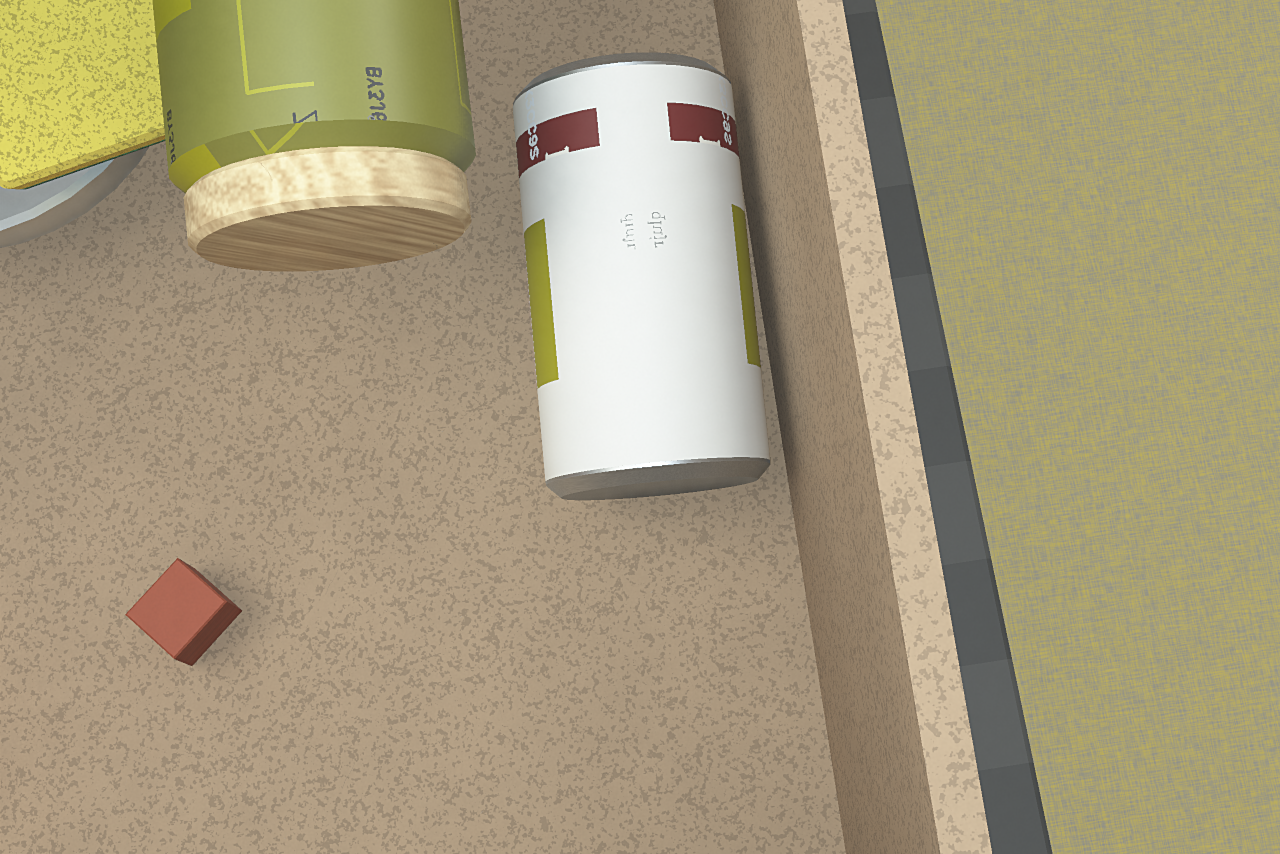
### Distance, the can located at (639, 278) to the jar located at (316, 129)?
about 103 mm

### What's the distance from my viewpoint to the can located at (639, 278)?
about 466 mm

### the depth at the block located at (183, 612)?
about 496 mm

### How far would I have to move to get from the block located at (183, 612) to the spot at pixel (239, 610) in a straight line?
about 21 mm

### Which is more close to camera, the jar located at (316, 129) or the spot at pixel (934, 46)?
the jar located at (316, 129)

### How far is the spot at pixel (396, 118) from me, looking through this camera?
about 412 mm

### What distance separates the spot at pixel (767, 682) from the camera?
about 511 mm

